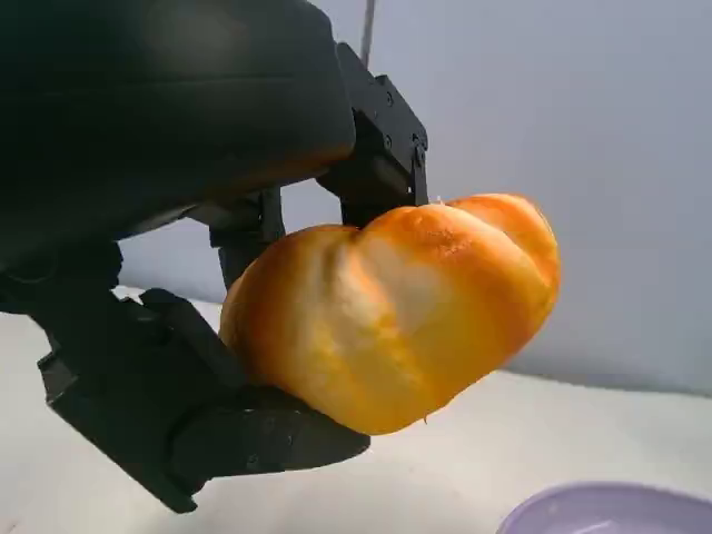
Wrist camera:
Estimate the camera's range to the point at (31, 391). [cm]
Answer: 29.1 centimeters
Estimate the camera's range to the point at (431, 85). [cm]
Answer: 35.9 centimeters
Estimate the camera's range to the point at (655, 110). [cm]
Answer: 33.2 centimeters
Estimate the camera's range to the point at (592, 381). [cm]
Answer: 40.7 centimeters
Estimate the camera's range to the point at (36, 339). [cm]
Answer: 36.2 centimeters
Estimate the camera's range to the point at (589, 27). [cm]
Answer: 32.6 centimeters
